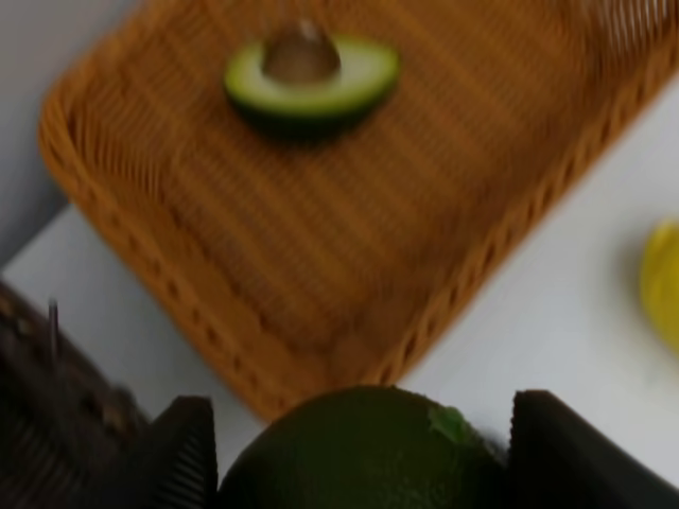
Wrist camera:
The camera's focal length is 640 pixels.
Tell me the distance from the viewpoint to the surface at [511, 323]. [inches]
roughly 13.3 in
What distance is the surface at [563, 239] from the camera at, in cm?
roughly 35.3 cm
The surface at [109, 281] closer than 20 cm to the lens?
no
